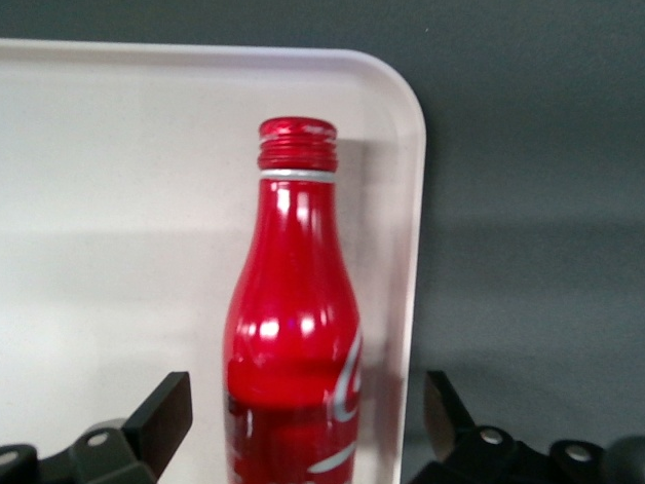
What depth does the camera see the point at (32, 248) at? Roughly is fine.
0.19 meters
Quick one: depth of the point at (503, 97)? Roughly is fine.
0.17 meters
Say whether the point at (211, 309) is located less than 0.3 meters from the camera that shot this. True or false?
true
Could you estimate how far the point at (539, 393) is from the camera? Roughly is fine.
0.18 meters
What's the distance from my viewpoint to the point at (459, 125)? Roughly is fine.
0.17 meters
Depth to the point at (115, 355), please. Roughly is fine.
0.19 meters
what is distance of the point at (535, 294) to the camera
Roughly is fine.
0.17 meters
